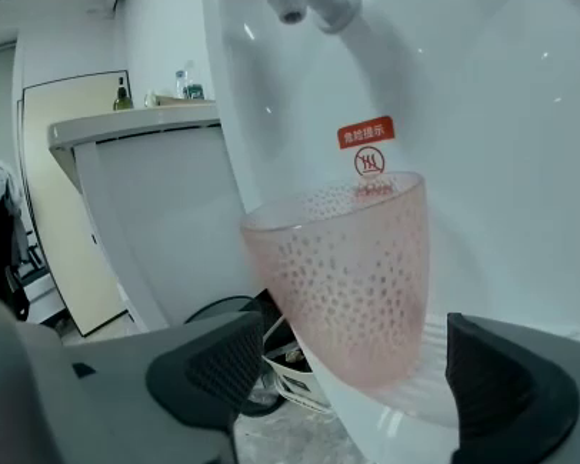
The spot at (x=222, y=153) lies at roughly 63 centimetres from the camera.
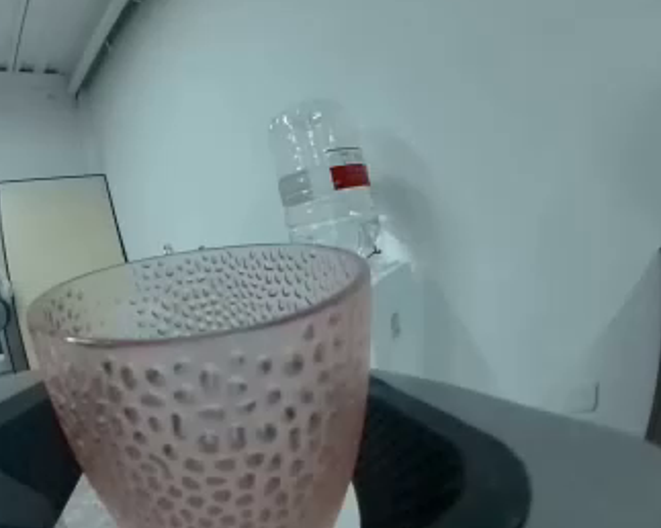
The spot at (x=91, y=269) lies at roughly 182 centimetres from the camera.
